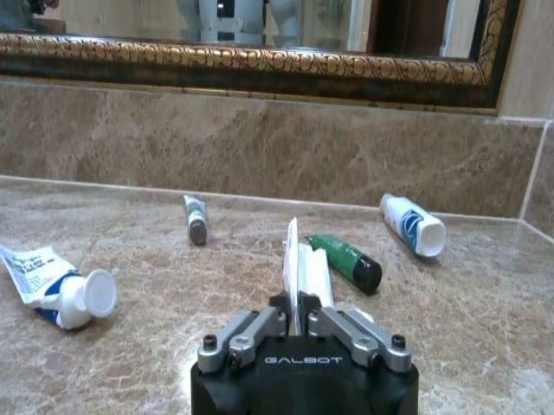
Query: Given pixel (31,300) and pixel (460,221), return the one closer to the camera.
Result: Pixel (31,300).
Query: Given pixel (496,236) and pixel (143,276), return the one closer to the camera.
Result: Pixel (143,276).
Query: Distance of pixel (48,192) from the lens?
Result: 45.2 centimetres.
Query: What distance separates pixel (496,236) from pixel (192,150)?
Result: 47.9 centimetres.
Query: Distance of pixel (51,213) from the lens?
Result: 39.4 centimetres.
